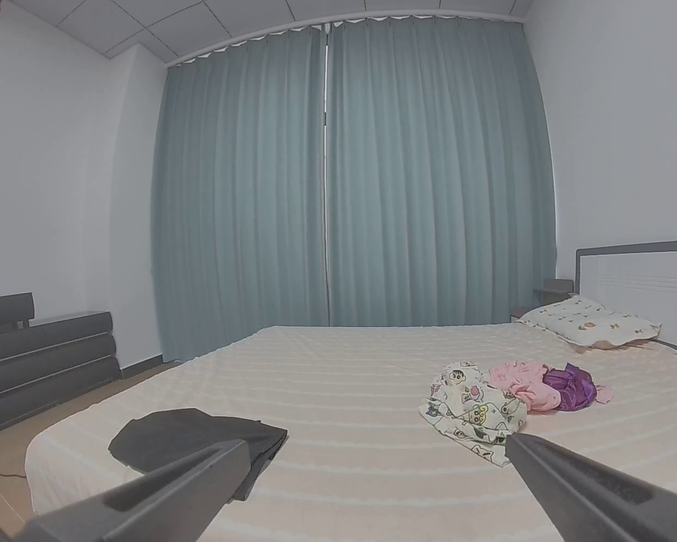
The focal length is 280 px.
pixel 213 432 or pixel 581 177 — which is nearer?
pixel 213 432

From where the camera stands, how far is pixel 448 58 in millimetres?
1842

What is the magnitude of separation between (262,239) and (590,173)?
2.29 m

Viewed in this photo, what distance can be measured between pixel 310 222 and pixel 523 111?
1825 mm

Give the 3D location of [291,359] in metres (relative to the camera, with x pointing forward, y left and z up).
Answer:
(1.073, 0.187, -0.344)

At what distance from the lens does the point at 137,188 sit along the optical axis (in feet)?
7.22

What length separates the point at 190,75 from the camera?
2.31m

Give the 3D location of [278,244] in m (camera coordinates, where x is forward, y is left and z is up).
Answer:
(2.149, 0.453, 0.206)

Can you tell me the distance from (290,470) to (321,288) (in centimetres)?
168.6

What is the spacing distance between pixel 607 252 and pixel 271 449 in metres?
1.75

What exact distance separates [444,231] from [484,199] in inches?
14.69

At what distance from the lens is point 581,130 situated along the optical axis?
1.31m

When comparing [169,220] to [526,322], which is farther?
[169,220]

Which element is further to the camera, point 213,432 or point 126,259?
point 126,259

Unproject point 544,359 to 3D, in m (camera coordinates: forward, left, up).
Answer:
(0.820, -0.735, -0.306)

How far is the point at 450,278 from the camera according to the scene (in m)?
1.88

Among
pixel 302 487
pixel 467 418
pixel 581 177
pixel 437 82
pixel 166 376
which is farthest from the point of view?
pixel 437 82

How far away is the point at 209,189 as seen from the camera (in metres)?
2.27

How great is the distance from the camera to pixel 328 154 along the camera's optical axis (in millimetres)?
2040

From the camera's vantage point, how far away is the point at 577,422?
42.4cm

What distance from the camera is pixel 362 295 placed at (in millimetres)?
2010

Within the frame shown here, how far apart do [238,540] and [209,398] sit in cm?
49.5

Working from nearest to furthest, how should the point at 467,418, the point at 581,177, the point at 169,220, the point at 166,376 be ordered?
the point at 467,418 → the point at 166,376 → the point at 581,177 → the point at 169,220
